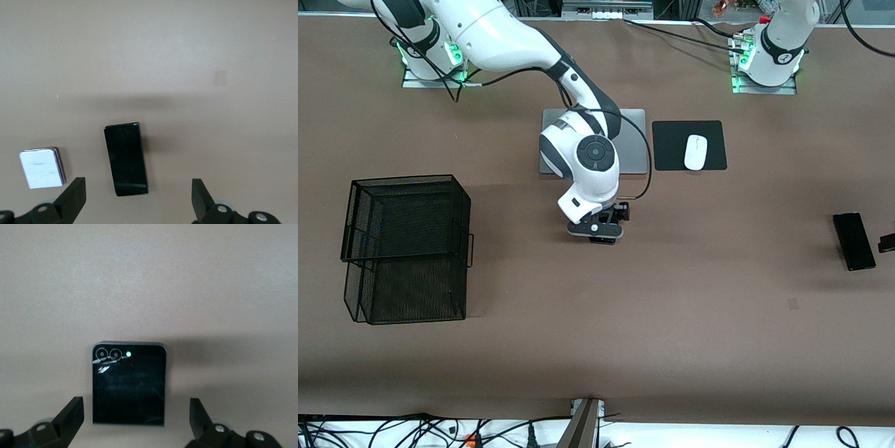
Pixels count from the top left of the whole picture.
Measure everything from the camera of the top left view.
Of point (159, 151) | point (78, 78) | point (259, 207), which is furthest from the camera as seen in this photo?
point (259, 207)

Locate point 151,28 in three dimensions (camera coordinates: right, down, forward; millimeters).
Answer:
(2, -156, 327)

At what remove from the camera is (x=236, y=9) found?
319 mm

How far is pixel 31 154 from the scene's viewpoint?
366mm

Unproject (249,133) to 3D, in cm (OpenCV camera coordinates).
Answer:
(20.2, 3.9, 36.7)

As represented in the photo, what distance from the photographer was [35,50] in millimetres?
337

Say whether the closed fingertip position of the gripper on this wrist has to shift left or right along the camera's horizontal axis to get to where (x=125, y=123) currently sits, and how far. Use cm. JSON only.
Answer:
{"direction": "left", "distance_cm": 4.1}

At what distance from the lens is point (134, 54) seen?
0.337m

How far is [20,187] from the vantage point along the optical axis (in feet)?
1.308

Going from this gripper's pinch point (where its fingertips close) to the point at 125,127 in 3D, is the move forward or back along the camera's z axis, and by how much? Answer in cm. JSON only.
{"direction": "forward", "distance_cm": 19.5}

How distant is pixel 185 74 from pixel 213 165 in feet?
0.652

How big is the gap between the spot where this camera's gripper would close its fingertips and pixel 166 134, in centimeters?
21.0

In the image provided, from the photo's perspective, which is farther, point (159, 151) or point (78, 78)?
point (159, 151)

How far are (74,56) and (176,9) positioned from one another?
20.6 centimetres

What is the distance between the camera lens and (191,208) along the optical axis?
404 mm

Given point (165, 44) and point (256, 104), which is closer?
point (165, 44)

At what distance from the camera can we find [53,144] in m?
0.377

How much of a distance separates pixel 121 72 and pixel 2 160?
12.58 inches

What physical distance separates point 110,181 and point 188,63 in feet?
0.968

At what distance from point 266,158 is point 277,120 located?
84 mm

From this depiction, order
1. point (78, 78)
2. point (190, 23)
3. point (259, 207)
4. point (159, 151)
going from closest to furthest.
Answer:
1. point (190, 23)
2. point (78, 78)
3. point (159, 151)
4. point (259, 207)

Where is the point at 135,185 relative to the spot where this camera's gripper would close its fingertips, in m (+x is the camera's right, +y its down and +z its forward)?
(-0.022, 0.090, 0.220)

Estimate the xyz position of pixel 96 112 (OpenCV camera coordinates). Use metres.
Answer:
(-0.109, -0.004, 0.361)

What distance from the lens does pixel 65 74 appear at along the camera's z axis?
0.346 metres

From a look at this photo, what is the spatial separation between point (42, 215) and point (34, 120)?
325 millimetres

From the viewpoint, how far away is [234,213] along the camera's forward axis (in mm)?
103
